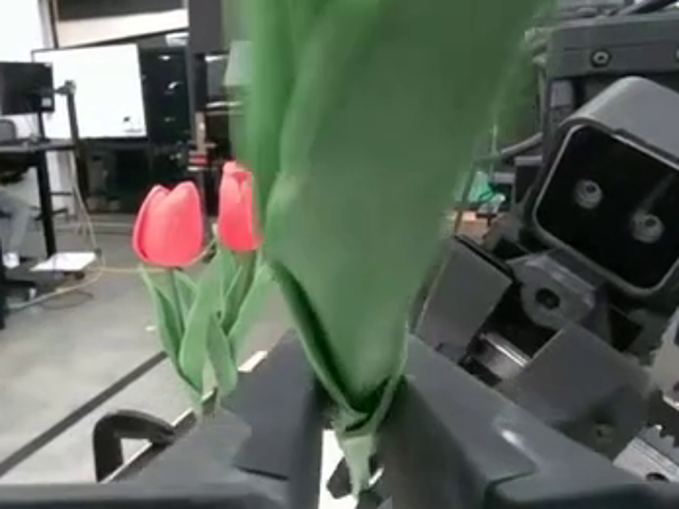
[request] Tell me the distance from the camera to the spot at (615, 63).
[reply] 9.1in.
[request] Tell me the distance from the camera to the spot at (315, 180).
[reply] 2.8in.
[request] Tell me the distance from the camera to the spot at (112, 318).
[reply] 141.6in.
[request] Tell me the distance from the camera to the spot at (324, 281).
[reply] 3.1in.
